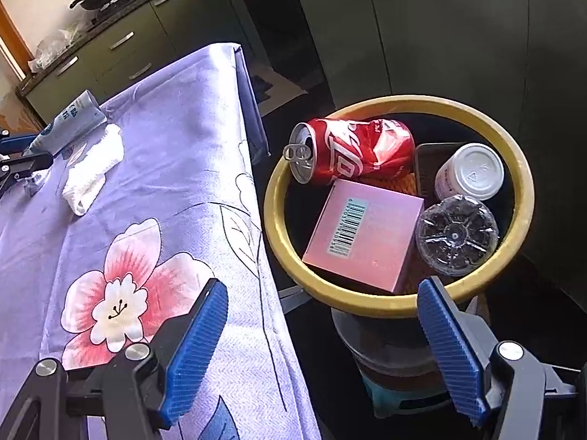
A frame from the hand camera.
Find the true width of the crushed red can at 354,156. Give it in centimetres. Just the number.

5.3

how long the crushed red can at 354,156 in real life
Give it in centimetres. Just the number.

12.2

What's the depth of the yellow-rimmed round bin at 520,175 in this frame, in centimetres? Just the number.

23.6

